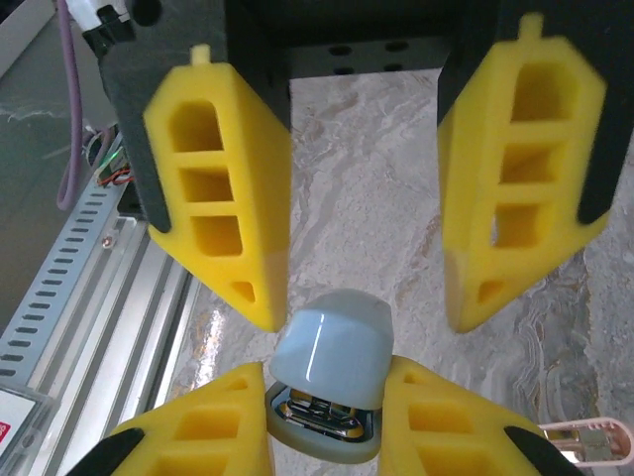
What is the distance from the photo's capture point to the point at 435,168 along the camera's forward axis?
39.3 cm

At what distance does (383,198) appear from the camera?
1.223 ft

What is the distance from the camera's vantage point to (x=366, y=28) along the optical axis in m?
0.102

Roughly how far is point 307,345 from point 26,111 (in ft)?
1.810

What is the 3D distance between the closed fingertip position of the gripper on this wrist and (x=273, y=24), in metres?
0.091

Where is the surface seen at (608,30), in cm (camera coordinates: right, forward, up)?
(4.7, 6.2, 3.4)

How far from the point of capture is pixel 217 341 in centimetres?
29.8

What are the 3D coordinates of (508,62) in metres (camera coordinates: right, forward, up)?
(0.033, 0.065, 0.030)

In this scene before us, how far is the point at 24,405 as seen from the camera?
26.4cm

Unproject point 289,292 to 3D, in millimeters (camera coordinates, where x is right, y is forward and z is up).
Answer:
(-24, 320, -44)

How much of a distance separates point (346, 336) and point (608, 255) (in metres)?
0.351

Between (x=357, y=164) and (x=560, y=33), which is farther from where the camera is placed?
(x=357, y=164)

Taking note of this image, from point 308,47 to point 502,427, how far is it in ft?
0.327

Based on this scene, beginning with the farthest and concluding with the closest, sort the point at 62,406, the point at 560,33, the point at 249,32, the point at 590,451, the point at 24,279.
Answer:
the point at 24,279 → the point at 62,406 → the point at 590,451 → the point at 249,32 → the point at 560,33

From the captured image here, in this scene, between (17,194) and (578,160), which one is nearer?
(578,160)

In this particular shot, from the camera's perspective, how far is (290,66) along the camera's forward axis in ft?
0.394

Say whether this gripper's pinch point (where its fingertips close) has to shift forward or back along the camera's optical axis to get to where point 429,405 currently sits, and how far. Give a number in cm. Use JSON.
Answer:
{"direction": "back", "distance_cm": 2.2}

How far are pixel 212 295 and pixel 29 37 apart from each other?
513mm

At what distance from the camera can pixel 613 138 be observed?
0.224 feet

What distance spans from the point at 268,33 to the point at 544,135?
72 millimetres

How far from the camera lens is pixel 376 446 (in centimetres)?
7.7

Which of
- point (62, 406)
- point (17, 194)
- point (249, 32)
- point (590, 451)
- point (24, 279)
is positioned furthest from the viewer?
point (17, 194)

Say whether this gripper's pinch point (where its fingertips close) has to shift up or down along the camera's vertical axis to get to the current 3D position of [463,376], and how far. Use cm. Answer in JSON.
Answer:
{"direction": "down", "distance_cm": 6.4}

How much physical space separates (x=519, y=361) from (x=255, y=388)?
267 millimetres

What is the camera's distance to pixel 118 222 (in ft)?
1.205

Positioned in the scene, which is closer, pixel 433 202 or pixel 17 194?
pixel 433 202

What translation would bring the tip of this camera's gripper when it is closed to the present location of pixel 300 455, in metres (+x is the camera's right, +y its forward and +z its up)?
(-0.013, 0.160, -0.108)
